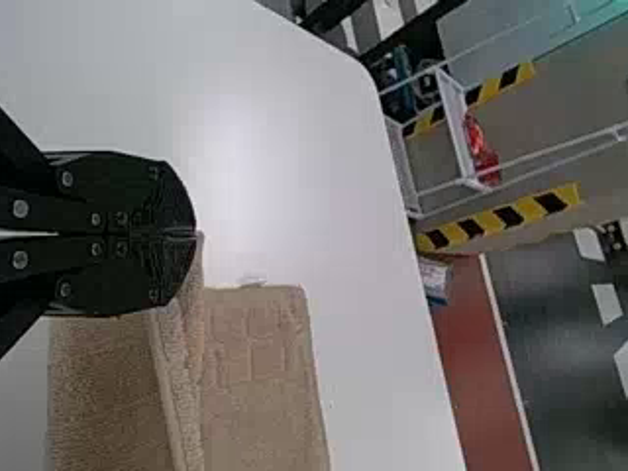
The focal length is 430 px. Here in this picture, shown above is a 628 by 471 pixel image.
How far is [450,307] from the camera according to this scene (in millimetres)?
2413

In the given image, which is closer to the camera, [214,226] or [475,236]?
[214,226]

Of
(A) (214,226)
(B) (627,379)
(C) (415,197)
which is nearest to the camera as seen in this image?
(A) (214,226)

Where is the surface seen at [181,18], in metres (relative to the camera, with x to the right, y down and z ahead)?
(-0.114, -0.188, 0.372)

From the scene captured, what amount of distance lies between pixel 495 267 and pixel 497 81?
1.593 metres

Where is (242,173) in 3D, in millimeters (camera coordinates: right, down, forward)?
(-61, -54, 372)

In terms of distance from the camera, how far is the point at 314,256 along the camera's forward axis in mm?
410

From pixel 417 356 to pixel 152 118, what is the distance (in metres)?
0.363

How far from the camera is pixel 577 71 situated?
177.1 cm

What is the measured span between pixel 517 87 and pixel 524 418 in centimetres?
213.3

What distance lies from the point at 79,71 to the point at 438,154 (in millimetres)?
2086

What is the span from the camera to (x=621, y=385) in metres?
5.138

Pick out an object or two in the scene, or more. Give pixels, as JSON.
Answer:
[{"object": "towel", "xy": [260, 373]}]

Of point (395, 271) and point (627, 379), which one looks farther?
point (627, 379)

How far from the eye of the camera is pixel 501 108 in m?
1.991

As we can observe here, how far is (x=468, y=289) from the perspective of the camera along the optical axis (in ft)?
8.746

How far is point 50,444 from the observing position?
0.225 metres

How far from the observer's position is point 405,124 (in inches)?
91.96
